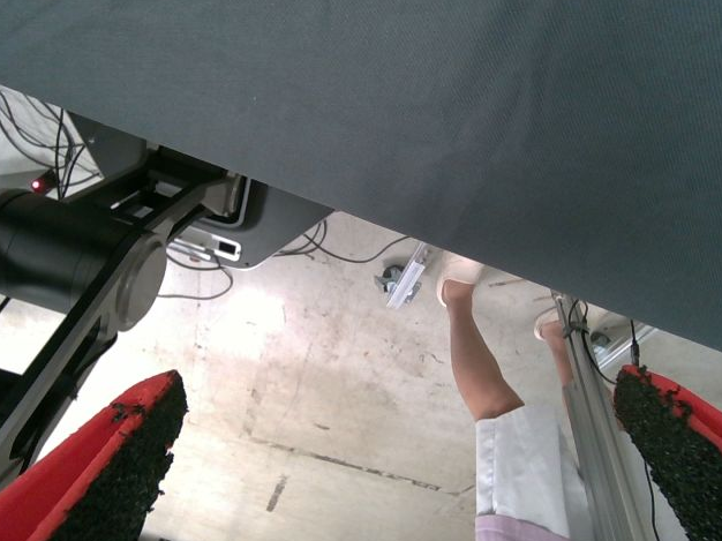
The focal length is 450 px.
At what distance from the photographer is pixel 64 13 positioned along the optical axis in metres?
0.181

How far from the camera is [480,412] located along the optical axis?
3.168 feet

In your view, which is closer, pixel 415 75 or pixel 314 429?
pixel 415 75

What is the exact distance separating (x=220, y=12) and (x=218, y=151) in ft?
0.200

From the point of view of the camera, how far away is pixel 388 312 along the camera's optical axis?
5.138 feet

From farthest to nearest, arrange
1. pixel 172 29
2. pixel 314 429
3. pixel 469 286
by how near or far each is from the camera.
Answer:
1. pixel 314 429
2. pixel 469 286
3. pixel 172 29

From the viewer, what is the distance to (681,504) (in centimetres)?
7.6

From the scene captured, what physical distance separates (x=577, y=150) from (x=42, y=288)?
1.719 ft

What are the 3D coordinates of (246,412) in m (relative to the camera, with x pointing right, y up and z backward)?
(-0.555, -0.686, -2.129)

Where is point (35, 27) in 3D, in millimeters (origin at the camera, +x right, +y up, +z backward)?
(-136, 102, -186)

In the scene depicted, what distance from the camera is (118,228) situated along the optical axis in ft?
1.671

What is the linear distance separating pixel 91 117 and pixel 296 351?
5.319 ft

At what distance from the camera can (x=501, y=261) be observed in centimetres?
23.3

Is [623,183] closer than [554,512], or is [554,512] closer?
[623,183]

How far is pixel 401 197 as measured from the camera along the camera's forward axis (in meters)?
0.217

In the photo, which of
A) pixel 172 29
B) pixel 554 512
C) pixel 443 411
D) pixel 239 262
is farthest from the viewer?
pixel 443 411

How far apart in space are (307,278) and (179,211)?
859 millimetres

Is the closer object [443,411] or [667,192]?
[667,192]

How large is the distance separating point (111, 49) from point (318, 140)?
3.72 inches

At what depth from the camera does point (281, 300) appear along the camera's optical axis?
5.269 ft

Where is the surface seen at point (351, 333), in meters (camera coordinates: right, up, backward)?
(-0.037, -0.237, -1.664)

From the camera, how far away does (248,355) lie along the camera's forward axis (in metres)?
1.843

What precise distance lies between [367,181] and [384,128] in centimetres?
2.8
